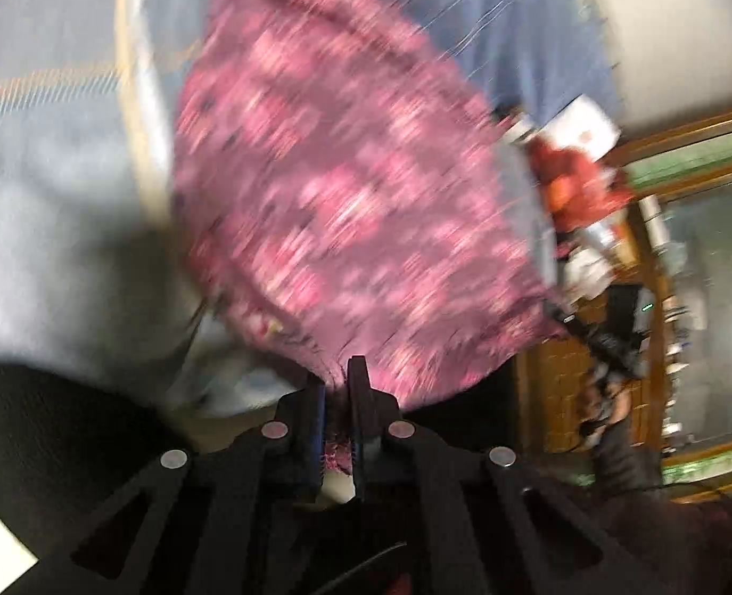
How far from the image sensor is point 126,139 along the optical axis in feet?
0.393

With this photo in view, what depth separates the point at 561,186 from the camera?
0.679 m

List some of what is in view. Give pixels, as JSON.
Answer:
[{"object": "pink floral garment", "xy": [353, 188]}]

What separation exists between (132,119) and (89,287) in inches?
3.60

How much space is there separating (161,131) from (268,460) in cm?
16.7

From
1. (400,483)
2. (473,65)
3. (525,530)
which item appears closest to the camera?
(525,530)

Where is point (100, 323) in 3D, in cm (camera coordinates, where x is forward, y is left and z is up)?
(11.5, 12.3, -1.3)

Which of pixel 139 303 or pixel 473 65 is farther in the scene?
pixel 473 65

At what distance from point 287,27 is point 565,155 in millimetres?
779

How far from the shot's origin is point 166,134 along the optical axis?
0.136 m

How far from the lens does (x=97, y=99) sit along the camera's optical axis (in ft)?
0.341

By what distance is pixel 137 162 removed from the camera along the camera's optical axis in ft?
0.410

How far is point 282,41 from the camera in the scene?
0.543ft

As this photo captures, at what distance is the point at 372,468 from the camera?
0.068 metres

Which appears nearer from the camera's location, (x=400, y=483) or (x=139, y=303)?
(x=400, y=483)

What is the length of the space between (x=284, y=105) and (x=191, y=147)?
62 millimetres

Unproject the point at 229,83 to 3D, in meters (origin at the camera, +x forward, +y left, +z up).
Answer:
(0.141, 0.073, 0.117)

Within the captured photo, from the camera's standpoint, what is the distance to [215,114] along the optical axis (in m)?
0.136
